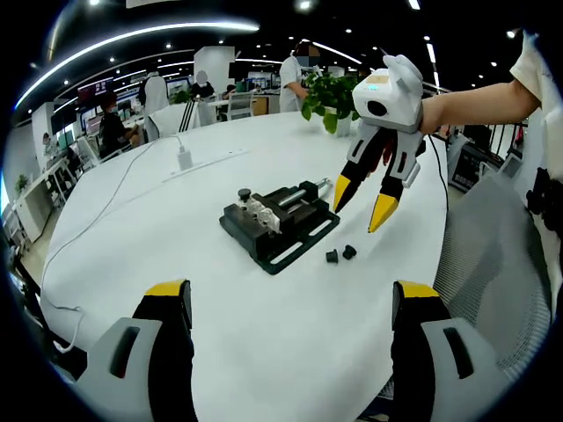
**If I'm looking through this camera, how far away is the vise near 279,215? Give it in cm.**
around 23.8cm

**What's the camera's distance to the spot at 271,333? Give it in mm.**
around 153mm

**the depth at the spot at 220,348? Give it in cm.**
around 13.3cm

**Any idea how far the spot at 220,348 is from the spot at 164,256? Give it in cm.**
around 15.8cm

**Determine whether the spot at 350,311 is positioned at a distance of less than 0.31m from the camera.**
yep

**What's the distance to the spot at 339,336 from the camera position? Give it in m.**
around 0.149m

